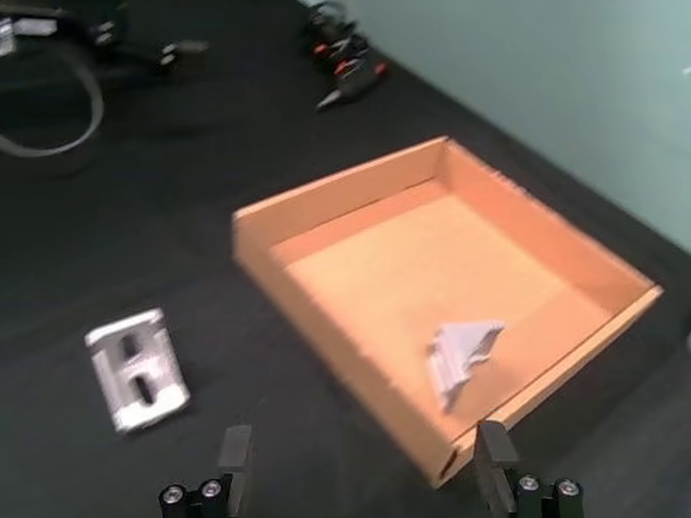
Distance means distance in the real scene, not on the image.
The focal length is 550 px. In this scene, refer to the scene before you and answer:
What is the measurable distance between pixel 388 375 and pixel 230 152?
0.267 m

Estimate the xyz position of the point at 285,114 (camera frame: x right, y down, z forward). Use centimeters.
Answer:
(-5.8, -13.9, 52.4)

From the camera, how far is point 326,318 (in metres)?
0.309

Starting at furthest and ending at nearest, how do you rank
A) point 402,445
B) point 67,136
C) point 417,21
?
point 417,21, point 67,136, point 402,445

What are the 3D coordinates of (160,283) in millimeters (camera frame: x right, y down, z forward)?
(-120, 16, 350)

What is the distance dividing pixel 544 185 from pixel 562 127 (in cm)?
36.1

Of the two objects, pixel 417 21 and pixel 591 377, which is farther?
pixel 417 21

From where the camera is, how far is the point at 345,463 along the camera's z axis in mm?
286

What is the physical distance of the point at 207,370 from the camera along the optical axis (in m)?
0.311

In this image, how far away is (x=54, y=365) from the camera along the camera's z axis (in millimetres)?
296

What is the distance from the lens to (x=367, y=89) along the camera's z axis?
1.907ft

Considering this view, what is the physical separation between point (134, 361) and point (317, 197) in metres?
0.170

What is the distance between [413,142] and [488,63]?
436 millimetres

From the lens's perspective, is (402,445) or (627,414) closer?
(402,445)

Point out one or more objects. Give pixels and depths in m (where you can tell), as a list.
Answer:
- table [4,479]: 0.250 m
- box [326,307]

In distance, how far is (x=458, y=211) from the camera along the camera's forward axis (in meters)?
0.456

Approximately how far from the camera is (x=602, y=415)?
0.337 metres

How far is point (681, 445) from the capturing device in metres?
0.332
